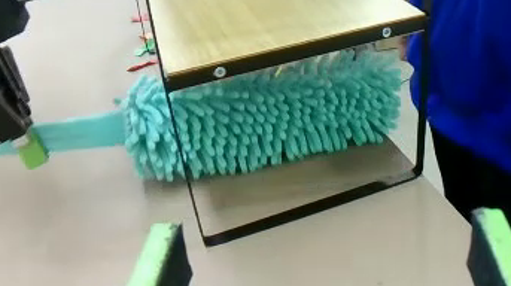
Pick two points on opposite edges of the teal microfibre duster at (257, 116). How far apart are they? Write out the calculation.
Real size ≈ 34.9 cm
Endpoints: (44, 144), (398, 98)
Size in the image = sqrt((398 - 44)^2 + (144 - 98)^2) = 357 px
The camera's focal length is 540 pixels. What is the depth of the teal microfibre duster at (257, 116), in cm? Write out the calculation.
Depth = focal length * real size / size in the image = 540 * 34.9 / 357 = 52.8 cm
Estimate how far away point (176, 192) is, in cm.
49.2
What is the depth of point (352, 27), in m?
0.396
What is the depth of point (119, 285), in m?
0.393
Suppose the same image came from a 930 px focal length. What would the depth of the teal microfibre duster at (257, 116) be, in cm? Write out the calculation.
Depth = focal length * real size / size in the image = 930 * 34.9 / 357 = 90.9 cm
